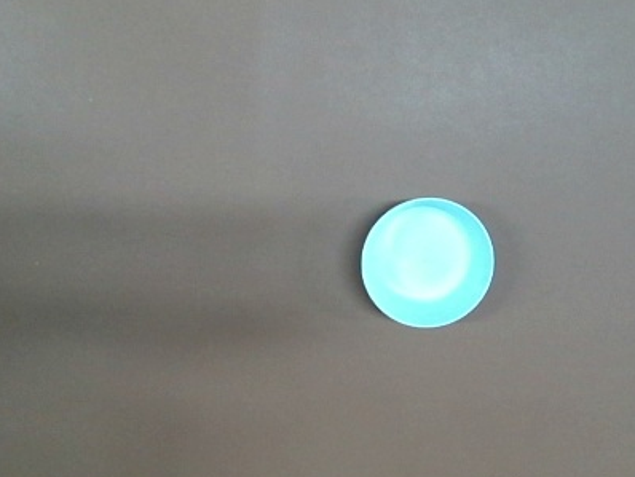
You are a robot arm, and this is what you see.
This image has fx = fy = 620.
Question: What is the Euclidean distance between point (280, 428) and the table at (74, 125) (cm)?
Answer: Estimated: 35.5 centimeters.

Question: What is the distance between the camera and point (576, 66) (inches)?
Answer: Estimated at 21.7 inches.

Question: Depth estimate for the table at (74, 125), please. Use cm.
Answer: The camera is 58.8 centimeters from the table at (74, 125).

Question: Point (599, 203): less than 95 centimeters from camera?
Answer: yes

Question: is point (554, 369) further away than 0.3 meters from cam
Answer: yes

